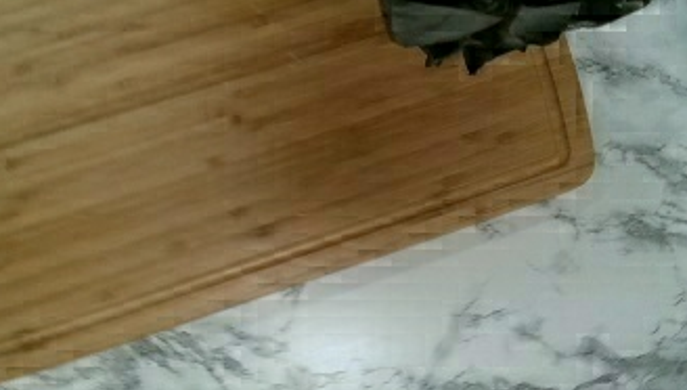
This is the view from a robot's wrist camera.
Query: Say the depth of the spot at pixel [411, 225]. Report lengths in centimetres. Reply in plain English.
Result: From where the picture was taken, the spot at pixel [411, 225] is about 39.3 centimetres away.
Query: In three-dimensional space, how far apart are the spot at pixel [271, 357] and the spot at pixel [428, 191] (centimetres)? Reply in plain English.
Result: distance from the spot at pixel [271, 357] to the spot at pixel [428, 191] is roughly 13.9 centimetres
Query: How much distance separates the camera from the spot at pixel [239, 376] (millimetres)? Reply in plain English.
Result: The z-distance from the camera to the spot at pixel [239, 376] is 395 millimetres.
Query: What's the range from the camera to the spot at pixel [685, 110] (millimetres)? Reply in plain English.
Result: The camera sees the spot at pixel [685, 110] at a depth of 432 millimetres.
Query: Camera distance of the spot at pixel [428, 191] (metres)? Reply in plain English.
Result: The camera is separated from the spot at pixel [428, 191] by 0.397 metres.
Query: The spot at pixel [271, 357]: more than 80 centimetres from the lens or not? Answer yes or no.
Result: no
